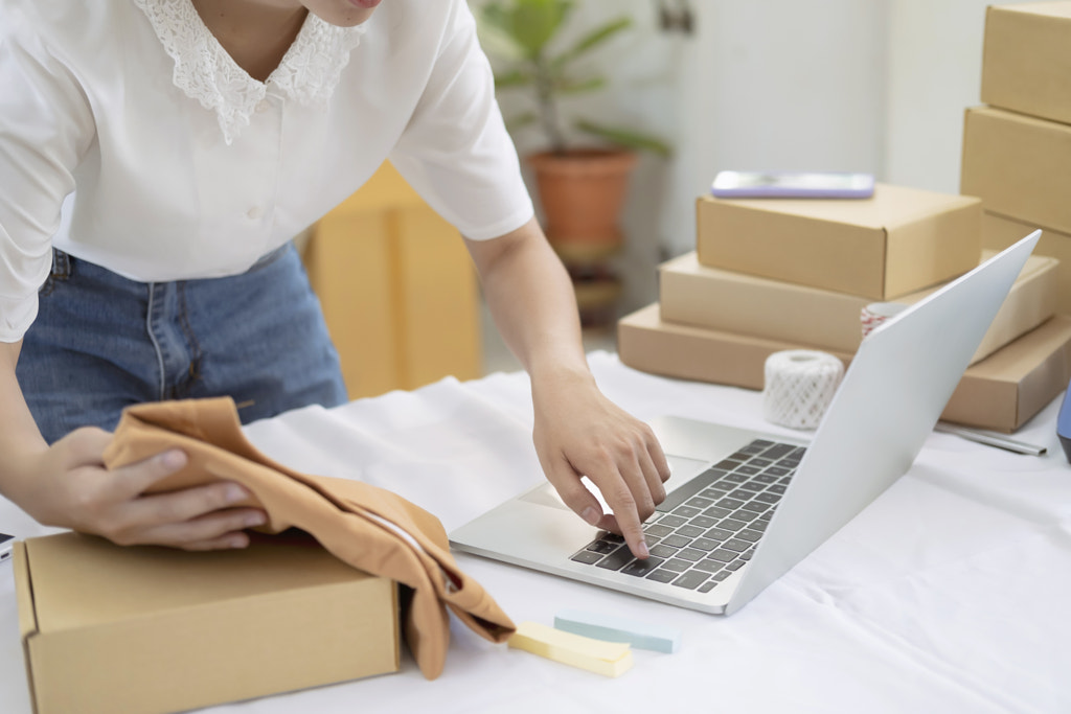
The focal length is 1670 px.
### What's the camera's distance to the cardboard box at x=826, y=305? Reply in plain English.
Approximately 155.2 cm.

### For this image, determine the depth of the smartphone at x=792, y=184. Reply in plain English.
Roughly 164.3 cm.

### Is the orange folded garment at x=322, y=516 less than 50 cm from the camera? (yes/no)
No.

